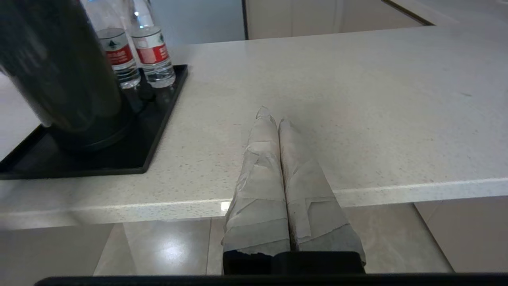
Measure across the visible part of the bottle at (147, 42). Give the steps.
True span ~ 6.0 cm
Endpoints: (135, 47), (162, 37)
Span in the image = sqrt((162 - 135)**2 + (47 - 37)**2) = 29 px
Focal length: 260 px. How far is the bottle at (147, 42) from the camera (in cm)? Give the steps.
Depth = focal length * true span / span in the image = 260 * 6.0 / 29 = 53.8 cm
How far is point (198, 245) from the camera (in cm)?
123.7
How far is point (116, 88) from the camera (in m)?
0.438
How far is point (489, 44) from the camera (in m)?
0.641
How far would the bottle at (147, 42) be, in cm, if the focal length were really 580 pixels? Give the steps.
Depth = focal length * true span / span in the image = 580 * 6.0 / 29 = 120.0 cm
